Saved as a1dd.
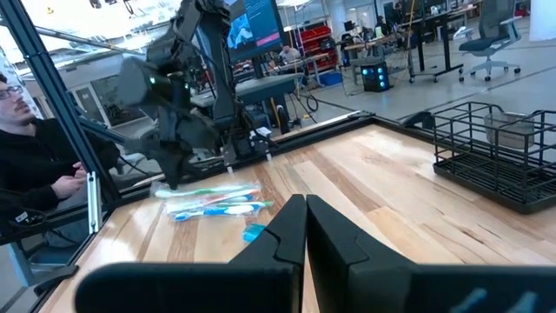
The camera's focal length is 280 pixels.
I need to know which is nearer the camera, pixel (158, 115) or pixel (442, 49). Pixel (158, 115).
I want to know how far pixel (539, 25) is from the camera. Roughly 4.48 metres.
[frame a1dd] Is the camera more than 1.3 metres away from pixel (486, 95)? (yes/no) Yes.
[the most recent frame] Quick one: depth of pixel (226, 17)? Roughly 0.69 metres.
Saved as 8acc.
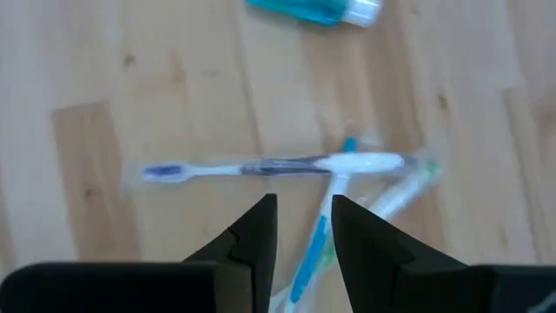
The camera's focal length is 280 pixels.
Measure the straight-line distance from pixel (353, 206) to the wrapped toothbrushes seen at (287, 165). Roughly 0.11 metres.
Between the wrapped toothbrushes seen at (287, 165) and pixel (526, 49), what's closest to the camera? The wrapped toothbrushes seen at (287, 165).
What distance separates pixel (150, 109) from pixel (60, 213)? Roughly 0.09 metres.
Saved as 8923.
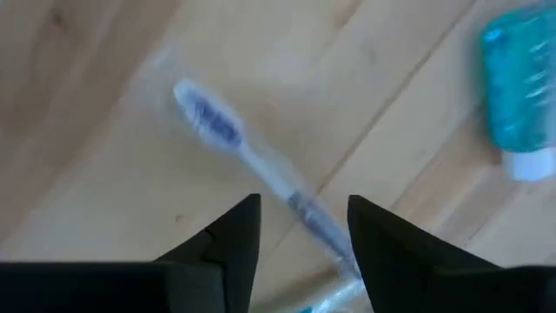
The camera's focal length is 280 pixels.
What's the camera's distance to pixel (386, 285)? Roughly 0.08 metres.
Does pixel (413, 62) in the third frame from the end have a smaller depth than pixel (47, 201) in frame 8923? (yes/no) No.
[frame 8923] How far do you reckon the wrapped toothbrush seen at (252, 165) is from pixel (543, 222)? Roughly 0.23 metres.
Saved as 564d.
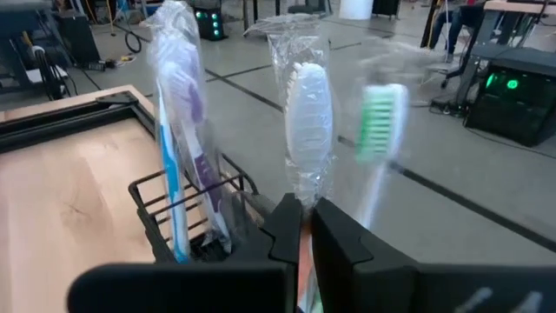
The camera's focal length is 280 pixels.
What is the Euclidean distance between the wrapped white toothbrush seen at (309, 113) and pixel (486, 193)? Roughly 1.90 metres.
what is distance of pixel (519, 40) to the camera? Roughly 2.34 metres.
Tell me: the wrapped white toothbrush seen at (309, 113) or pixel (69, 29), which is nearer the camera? The wrapped white toothbrush seen at (309, 113).
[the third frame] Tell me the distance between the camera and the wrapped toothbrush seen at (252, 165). Roughly 0.12 metres.
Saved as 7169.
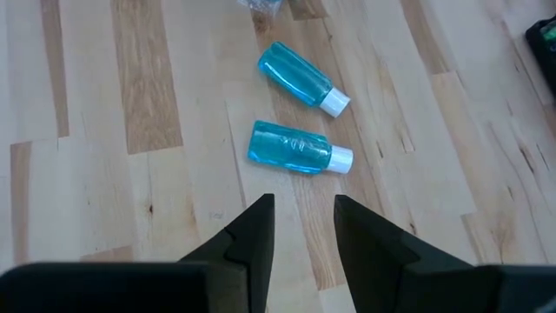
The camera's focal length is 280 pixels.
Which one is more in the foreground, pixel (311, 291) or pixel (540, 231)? Pixel (311, 291).
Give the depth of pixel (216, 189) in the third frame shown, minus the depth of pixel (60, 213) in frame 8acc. -0.06 metres.
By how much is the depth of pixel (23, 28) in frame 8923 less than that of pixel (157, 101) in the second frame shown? 0.11 metres.
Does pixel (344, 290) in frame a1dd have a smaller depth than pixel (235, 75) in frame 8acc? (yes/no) Yes.
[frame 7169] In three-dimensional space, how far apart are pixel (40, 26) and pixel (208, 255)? Roughly 0.31 metres.
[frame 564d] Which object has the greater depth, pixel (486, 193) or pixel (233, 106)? Pixel (233, 106).
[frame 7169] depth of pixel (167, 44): Roughly 0.27 metres.
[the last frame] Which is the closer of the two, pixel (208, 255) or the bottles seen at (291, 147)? Pixel (208, 255).
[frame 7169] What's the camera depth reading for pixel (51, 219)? Roughly 0.22 metres.
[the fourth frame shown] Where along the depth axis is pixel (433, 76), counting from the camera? Roughly 3.11 metres.
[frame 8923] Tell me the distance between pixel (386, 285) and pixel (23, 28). Roughly 0.13 metres.
